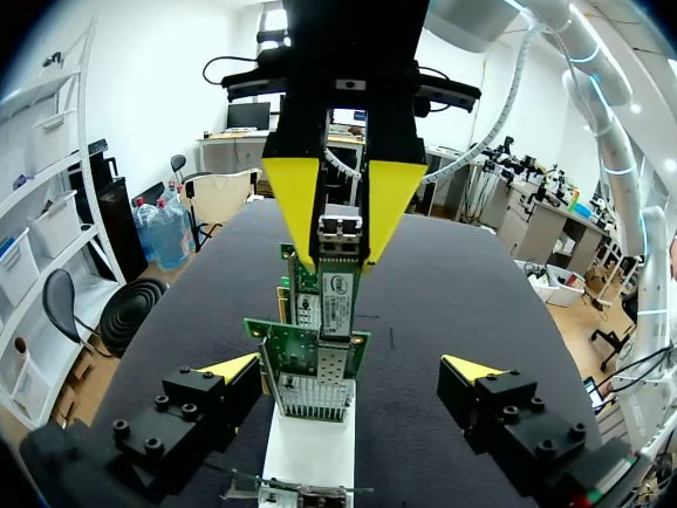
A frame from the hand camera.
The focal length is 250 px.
Comparing the spot at pixel (141,316) with the spot at pixel (206,119), the object at greater depth is the spot at pixel (206,119).
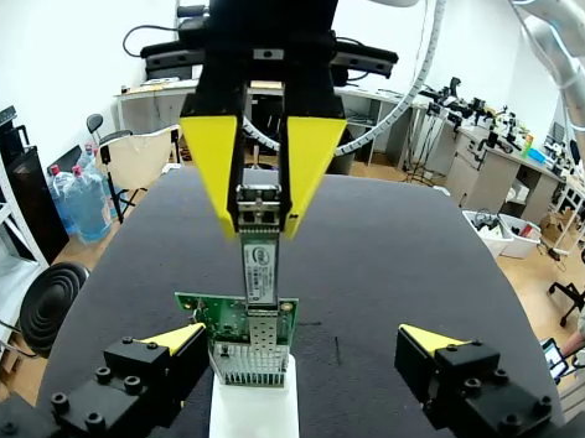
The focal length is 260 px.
Comparing the stand at (254,433) with the slim silver optical module at (259,239), the object at greater depth is the stand.
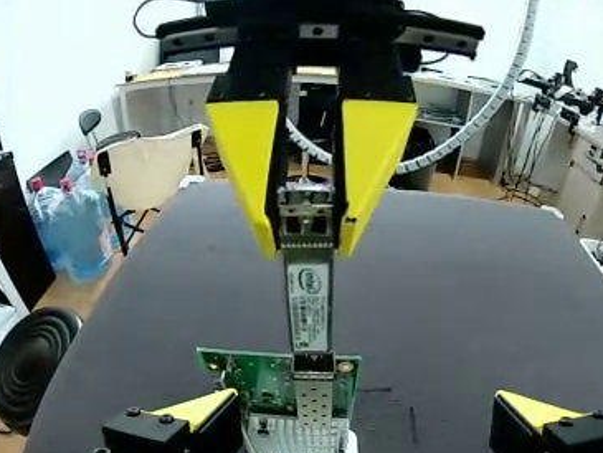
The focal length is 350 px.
Comparing the dark counter at (481,295) with the green card at (253,377), the object at greater depth is the dark counter.
